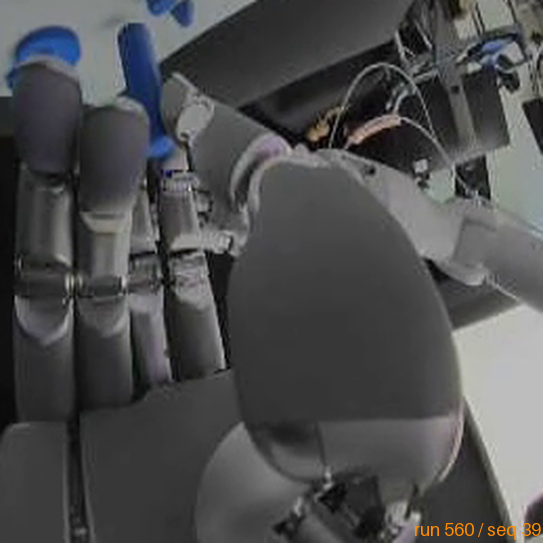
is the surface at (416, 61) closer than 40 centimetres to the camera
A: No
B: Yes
A
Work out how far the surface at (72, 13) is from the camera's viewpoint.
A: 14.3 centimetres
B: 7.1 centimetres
A
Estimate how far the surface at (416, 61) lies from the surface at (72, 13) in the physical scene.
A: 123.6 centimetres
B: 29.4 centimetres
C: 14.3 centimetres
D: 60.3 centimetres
A
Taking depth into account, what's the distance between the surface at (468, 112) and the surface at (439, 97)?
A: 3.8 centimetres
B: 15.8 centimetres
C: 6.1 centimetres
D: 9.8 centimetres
B
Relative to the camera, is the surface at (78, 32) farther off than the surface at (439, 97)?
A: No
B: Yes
A
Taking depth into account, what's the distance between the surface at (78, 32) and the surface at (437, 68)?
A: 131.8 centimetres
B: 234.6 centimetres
A
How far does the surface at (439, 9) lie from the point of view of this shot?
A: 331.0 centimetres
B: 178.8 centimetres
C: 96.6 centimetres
C
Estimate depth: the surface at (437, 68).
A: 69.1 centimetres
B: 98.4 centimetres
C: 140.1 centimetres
B
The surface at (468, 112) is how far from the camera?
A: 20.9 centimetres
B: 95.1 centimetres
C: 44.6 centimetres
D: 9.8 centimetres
B
